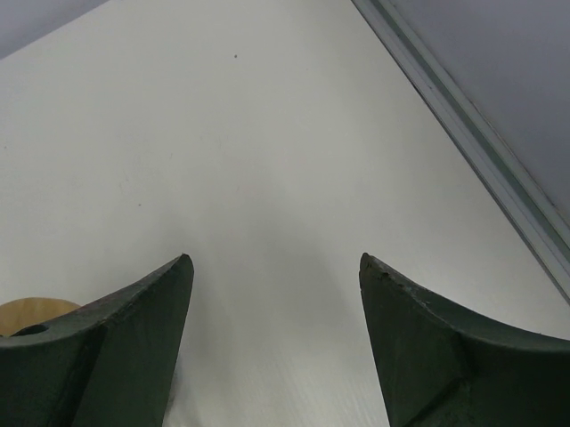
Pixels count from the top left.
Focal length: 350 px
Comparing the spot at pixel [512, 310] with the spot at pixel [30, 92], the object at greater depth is the spot at pixel [30, 92].
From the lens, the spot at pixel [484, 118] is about 30 centimeters away.
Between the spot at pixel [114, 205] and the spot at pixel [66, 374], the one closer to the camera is the spot at pixel [66, 374].
